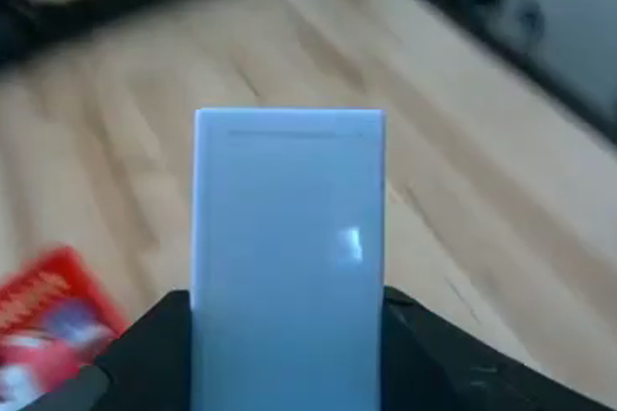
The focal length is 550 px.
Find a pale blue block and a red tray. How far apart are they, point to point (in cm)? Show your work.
Pale blue block: at (289, 162), depth ≈ 9.9 cm
Red tray: at (53, 283), depth ≈ 32.7 cm
Difference in the image plane ≈ 12.8 cm
Depth difference = 32.7 - 9.9 = 22.8 cm
Straight-line distance = sqrt(difference in the image plane^2 + depth difference^2) = sqrt(12.8^2 + 22.8^2) = 26.1 cm
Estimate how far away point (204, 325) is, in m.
0.097
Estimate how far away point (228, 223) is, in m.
0.099
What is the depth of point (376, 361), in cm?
9.4
